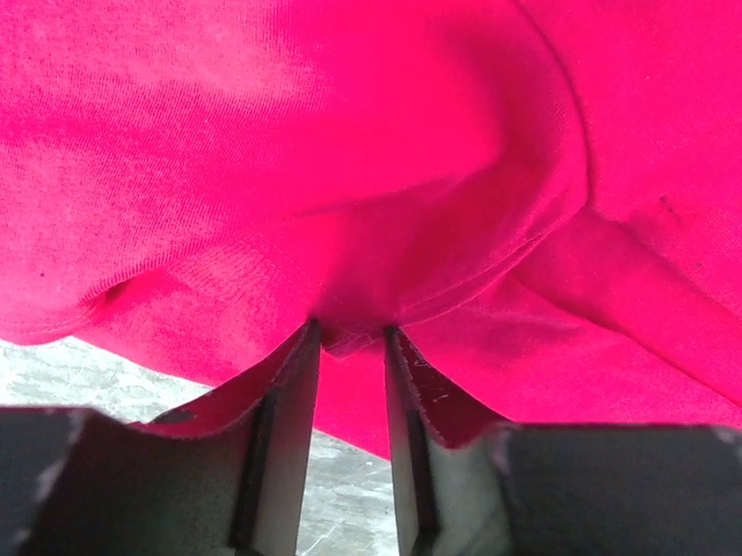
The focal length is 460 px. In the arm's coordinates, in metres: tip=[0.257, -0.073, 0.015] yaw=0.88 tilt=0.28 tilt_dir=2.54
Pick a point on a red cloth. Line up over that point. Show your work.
Red cloth: at (503, 178)
Where the gripper would land: (351, 334)
Error right in the picture ≈ 0.038 m
Error up in the picture ≈ 0.057 m
Picture right, in the arm's axes = (cos(yaw), sin(yaw)) = (cos(0.88), sin(0.88)) = (0.637, 0.771)
Picture up, in the arm's axes = (-sin(yaw), cos(yaw)) = (-0.771, 0.637)
Move = error right * picture right + error up * picture up = 0.038 * (0.637, 0.771) + 0.057 * (-0.771, 0.637) = (-0.020, 0.066) m
New position = tip + move = (0.257, -0.073) + (-0.020, 0.066) = (0.237, -0.007) m
Length of the move = sqrt((-0.020)^2 + 0.066^2) = 0.069 m
Lined up before moving (within 0.02 m)? 0.069 >= 0.02, so no
